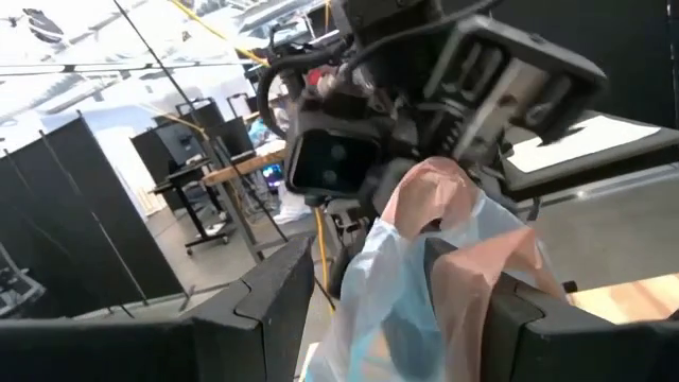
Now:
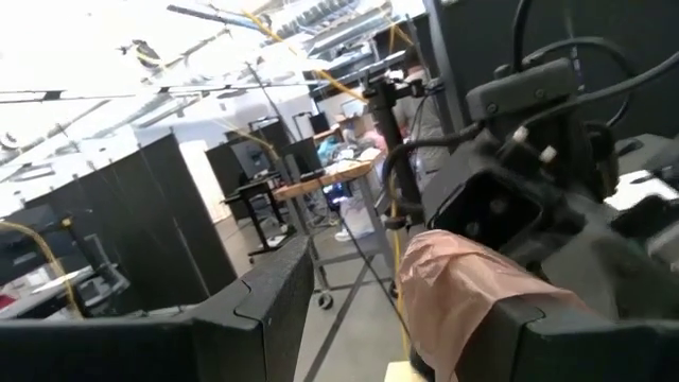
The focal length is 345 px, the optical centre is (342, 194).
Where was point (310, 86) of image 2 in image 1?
[244, 66]
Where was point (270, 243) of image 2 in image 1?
[208, 232]
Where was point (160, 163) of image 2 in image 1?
[70, 152]
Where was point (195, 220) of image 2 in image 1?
[120, 213]
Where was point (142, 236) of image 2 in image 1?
[57, 234]
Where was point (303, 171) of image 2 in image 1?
[234, 153]
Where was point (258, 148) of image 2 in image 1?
[187, 131]
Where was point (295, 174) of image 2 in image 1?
[225, 157]
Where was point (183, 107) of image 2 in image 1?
[99, 90]
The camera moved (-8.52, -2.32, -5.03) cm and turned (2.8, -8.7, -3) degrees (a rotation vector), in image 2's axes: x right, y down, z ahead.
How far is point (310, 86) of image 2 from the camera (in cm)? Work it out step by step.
In image 1: (244, 66)
Lens distortion: small
Corrected for the turn = (244, 66) rotated by (-2.8, 8.7, 3) degrees = (306, 85)
Disparity in x = 306 - 310 = -4 px, too small to triangulate
Estimated depth: about 596.0 cm
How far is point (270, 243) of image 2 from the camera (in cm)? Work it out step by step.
In image 1: (208, 232)
Lens distortion: small
Corrected for the turn = (208, 232) rotated by (-2.8, 8.7, 3) degrees = (263, 242)
Disparity in x = 263 - 270 = -7 px, too small to triangulate
Estimated depth: about 435.6 cm
